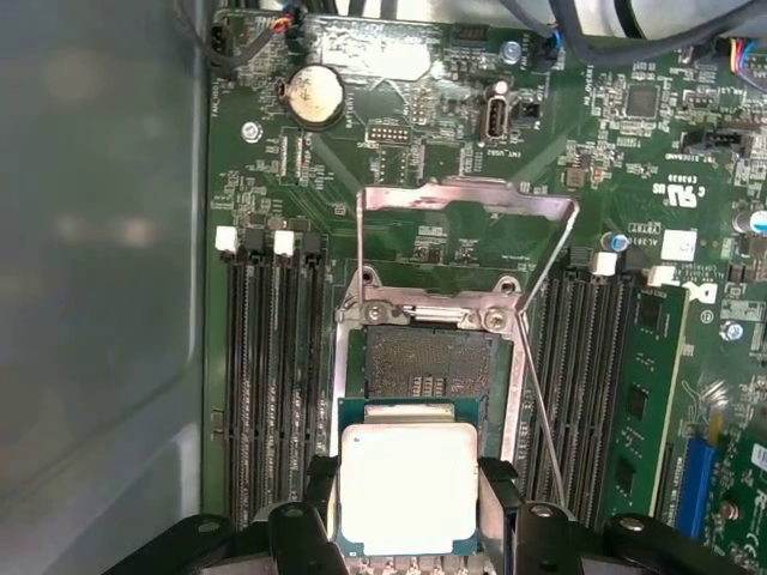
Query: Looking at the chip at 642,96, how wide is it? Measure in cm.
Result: 1.2
